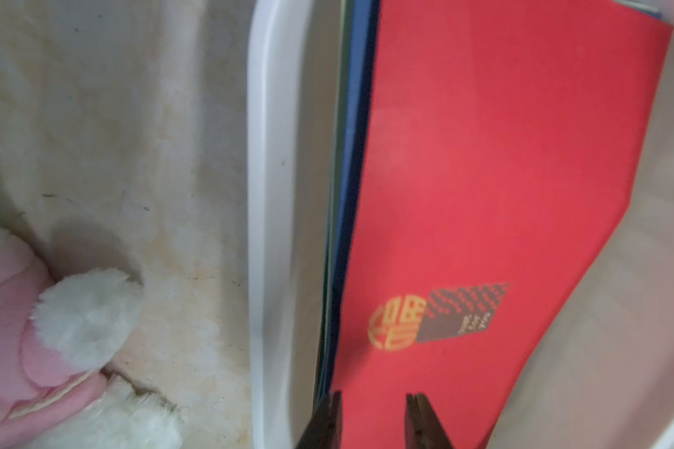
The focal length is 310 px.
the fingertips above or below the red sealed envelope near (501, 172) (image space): below
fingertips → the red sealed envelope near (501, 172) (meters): 0.082
